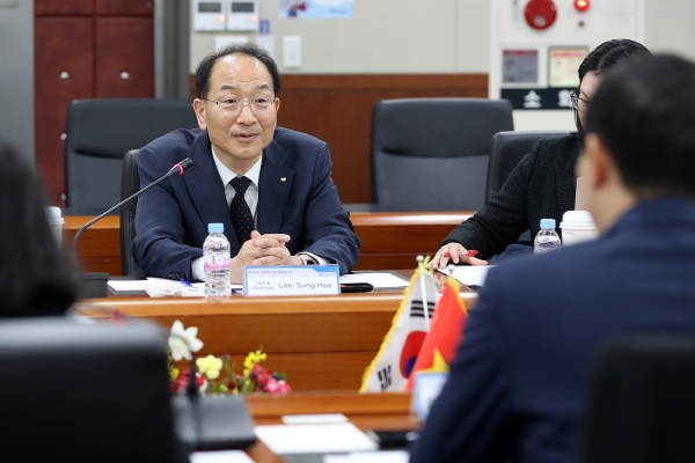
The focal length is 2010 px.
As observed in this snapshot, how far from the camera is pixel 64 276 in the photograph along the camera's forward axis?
1.82 meters

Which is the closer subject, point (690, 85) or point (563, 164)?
point (690, 85)

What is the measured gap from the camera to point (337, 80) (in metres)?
10.5

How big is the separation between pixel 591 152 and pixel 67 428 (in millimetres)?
657

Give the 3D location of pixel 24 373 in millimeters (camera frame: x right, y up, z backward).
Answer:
(-262, -115, -1633)

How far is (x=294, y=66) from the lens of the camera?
34.4ft

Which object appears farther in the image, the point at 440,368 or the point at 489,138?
the point at 489,138

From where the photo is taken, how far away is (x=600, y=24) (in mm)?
10910

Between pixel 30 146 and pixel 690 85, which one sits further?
pixel 30 146

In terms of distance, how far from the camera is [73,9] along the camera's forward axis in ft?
35.2

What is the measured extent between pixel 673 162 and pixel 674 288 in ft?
0.46

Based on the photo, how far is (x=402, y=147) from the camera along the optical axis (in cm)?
785

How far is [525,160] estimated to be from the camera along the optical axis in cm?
566

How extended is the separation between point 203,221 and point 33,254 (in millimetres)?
3599

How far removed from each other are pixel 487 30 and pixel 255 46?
524 cm

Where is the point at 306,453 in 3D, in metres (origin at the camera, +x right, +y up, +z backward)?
(-0.05, -0.27, -2.43)

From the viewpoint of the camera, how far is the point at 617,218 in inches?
78.6

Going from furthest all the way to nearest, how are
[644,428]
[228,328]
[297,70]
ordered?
1. [297,70]
2. [228,328]
3. [644,428]

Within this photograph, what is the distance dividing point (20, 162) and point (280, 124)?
8.84 m

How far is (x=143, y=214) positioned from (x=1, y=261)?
3.57 meters

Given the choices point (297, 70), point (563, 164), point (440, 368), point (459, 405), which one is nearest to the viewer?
point (459, 405)

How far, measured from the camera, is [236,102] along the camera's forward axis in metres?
5.43

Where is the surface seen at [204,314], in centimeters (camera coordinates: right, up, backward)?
(-27, -16, -383)
